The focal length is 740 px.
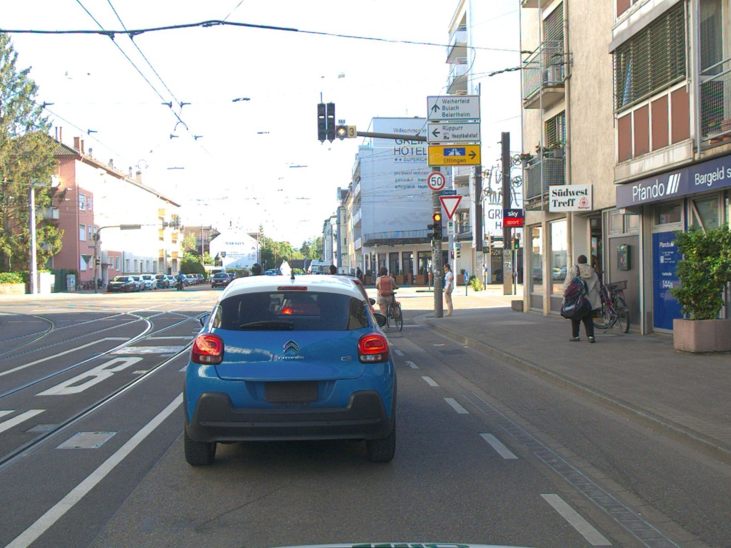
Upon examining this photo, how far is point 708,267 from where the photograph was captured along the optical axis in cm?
1165

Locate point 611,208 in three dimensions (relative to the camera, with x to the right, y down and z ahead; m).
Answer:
(5.58, -1.41, 16.68)

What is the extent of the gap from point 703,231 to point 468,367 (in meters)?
4.22

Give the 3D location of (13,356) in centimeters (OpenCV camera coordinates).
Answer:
(-654, 147, 1376)

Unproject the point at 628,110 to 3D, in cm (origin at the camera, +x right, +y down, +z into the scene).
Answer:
(508, -300, 1417)

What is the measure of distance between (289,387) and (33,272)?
59.5 metres

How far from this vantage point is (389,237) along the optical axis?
243ft

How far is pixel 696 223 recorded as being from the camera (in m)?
13.0

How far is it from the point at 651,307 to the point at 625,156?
9.56ft

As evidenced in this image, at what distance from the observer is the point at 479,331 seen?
55.8 ft

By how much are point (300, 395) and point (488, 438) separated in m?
2.31

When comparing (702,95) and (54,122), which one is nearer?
(702,95)

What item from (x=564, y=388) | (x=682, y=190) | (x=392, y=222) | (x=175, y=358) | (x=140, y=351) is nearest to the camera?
(x=564, y=388)

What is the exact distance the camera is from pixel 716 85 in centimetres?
1118

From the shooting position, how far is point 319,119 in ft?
75.0

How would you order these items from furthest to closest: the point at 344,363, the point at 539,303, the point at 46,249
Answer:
the point at 46,249
the point at 539,303
the point at 344,363

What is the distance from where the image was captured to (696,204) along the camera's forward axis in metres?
13.0

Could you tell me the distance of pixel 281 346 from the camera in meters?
5.55

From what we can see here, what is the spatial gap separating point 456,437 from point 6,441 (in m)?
4.16

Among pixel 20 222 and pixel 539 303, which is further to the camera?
pixel 20 222

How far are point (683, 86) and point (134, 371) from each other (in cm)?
988

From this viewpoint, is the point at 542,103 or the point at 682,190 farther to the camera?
the point at 542,103

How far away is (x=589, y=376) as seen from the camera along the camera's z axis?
9.77 metres
